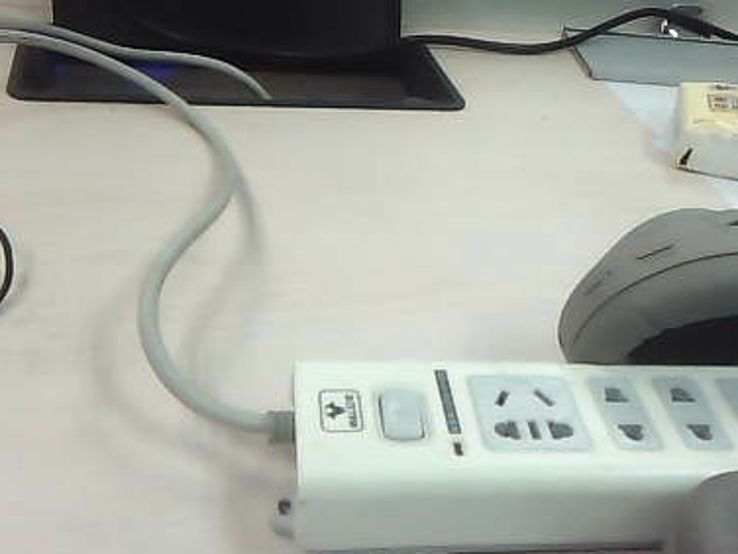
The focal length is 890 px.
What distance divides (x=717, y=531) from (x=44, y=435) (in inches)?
8.15

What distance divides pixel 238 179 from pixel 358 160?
6.8 centimetres

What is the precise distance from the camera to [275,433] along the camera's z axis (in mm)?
281

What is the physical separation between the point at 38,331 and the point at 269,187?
14.3 cm

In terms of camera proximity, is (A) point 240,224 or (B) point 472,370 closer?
(B) point 472,370

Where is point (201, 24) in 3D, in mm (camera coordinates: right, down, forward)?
(-107, -161, 576)

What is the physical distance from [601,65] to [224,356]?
15.87 inches

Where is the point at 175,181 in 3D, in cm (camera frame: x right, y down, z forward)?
(-9.3, -4.6, 43.7)

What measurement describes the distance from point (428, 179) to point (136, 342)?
19.1cm

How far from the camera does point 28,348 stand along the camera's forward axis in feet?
1.077

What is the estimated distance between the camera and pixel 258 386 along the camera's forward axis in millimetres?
324

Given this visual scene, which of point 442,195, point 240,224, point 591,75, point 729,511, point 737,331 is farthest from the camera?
point 591,75

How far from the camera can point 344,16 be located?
23.64 inches

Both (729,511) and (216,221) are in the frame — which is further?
(216,221)

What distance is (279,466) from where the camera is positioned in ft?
0.965

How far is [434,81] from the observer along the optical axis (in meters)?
0.577

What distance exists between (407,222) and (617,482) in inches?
7.84

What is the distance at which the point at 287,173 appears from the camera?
0.455m

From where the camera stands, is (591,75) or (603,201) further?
(591,75)

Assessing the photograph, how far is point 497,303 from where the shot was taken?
1.252 ft

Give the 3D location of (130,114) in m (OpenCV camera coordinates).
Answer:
(-0.129, -0.088, 0.490)

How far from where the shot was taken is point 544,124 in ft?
1.776

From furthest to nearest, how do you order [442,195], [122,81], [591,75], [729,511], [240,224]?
[591,75] > [122,81] > [442,195] > [240,224] > [729,511]
